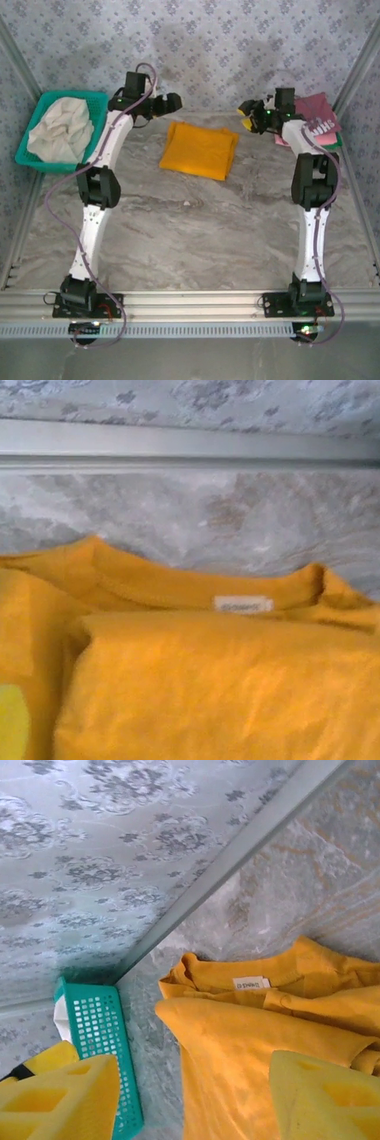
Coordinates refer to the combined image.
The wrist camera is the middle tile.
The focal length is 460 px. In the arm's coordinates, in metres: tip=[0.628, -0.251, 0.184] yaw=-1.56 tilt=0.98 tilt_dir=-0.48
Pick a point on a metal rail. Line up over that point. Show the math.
Metal rail: at (125, 444)
Where the gripper would land: (60, 714)
Gap right in the picture ~ 0.028 m
Gap up in the picture ~ 0.156 m
Picture right, in the arm's axes = (cos(yaw), sin(yaw)) = (cos(-1.56), sin(-1.56)) = (0.011, -1.000)
Picture up, in the arm's axes = (-sin(yaw), cos(yaw)) = (1.000, 0.011)
Move = gap right * picture right + gap up * picture up = 0.028 * (0.011, -1.000) + 0.156 * (1.000, 0.011) = (0.156, -0.026) m
New position = tip + move = (0.628, -0.251) + (0.156, -0.026) = (0.784, -0.277) m
Length of the move = sqrt(0.156**2 + (-0.026)**2) = 0.158 m
Lined up already (within 0.02 m)? 0.158 >= 0.02, so no
